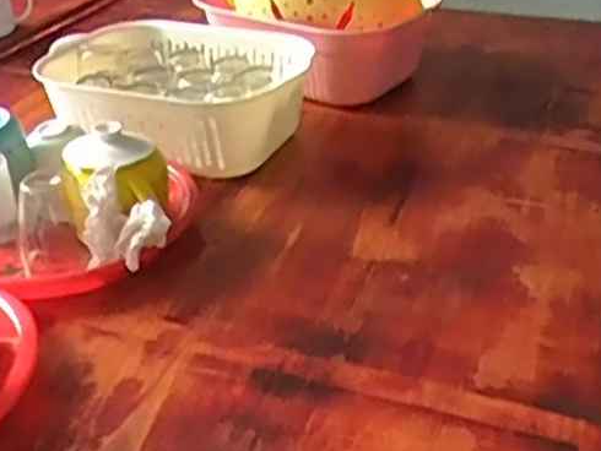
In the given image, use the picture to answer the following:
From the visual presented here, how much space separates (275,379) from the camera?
0.642 metres

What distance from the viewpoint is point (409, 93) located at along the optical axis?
3.715 ft

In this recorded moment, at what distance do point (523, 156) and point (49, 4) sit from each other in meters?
0.838

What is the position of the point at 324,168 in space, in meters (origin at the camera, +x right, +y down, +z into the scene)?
(0.026, -0.063, 0.940)

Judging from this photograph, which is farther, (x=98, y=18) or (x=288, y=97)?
(x=98, y=18)

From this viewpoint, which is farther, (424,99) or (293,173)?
(424,99)

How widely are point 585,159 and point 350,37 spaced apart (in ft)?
0.960

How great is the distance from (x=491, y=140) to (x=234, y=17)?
35.9 centimetres

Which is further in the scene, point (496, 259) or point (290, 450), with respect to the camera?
point (496, 259)

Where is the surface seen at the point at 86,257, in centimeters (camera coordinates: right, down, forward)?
(-18.7, 2.8, 75.2)

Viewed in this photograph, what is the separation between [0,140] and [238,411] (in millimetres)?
346

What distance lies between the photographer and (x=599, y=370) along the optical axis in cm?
63.6

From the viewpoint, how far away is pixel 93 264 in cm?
74.0

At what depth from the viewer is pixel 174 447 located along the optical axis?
22.94 inches

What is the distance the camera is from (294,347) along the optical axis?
669mm

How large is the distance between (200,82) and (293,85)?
103 mm

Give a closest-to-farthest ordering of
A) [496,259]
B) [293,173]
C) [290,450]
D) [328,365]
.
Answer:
[290,450] < [328,365] < [496,259] < [293,173]

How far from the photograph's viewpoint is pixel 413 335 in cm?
68.7

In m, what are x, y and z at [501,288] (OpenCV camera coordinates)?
(0.170, 0.054, 0.729)

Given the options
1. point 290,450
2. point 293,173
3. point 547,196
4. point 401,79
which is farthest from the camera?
point 401,79

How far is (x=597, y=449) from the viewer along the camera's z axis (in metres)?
0.579

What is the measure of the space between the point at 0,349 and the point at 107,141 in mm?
210

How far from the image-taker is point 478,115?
115.1cm
